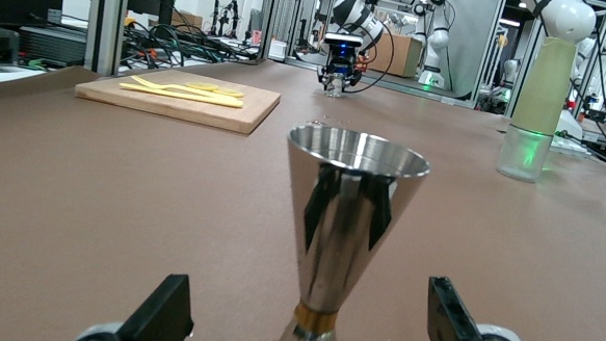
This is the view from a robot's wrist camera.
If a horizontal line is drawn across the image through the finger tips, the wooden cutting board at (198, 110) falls above it.
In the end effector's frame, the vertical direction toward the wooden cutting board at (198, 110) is up.
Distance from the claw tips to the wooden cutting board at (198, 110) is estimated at 43 cm.
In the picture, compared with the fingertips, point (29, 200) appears higher.
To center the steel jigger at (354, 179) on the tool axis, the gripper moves 2 cm right and 5 cm up.
